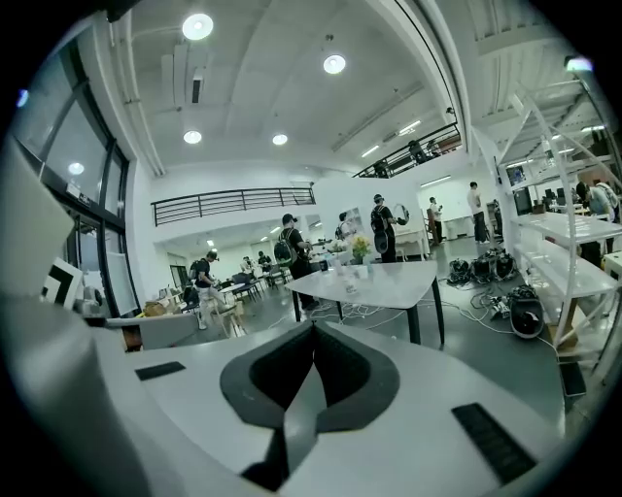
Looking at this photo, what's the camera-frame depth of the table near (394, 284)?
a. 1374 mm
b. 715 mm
b
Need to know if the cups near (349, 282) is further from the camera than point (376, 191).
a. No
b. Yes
a
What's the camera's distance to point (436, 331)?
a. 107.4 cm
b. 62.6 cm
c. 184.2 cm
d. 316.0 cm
a
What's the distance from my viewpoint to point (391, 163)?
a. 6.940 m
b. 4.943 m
b
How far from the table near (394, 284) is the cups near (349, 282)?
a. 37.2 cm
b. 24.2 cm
b
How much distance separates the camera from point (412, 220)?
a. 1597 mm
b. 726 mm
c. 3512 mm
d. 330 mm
c
